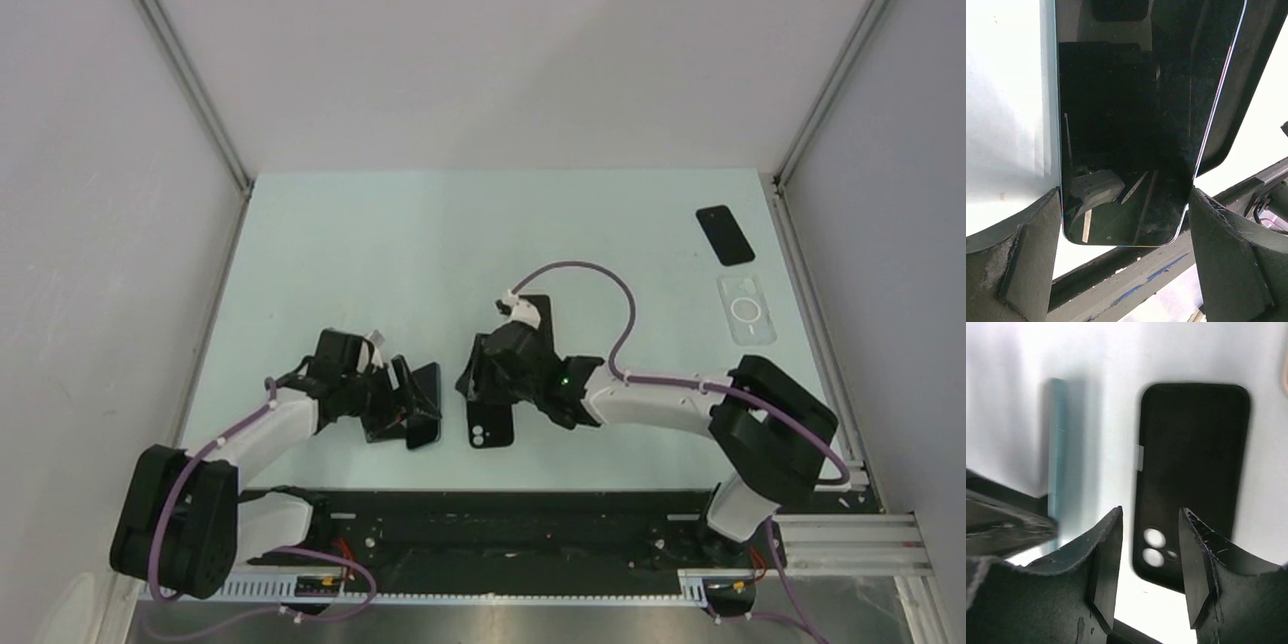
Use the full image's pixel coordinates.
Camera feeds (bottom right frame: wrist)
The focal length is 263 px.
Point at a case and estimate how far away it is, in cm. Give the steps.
Location: (1193, 456)
Edges: (1136, 484), (1237, 490)
Apparent span = √((1237 - 1136)² + (490 - 484)²) = 101 px
Physical span ≈ 7.7 cm
Depth = focal length × physical span / apparent span = 263 × 7.7 / 101 = 20.1 cm
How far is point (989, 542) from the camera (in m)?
0.17
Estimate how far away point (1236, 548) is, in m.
0.09
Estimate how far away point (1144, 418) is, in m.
0.19
